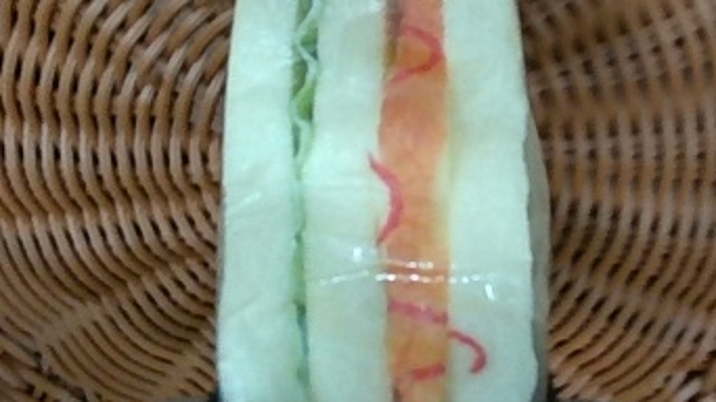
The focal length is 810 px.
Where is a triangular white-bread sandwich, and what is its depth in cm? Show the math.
Position in the image: (382, 317)
Opposite edges: (225, 218), (547, 225)
Size in the image = √((547 - 225)² + (225 - 218)²) = 322 px
Real size ≈ 5.0 cm
Depth = focal length · real size / size in the image = 810 · 5.0 / 322 = 12.6 cm
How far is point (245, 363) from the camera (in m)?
0.119
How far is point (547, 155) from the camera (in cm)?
19.1
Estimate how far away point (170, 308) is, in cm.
21.1
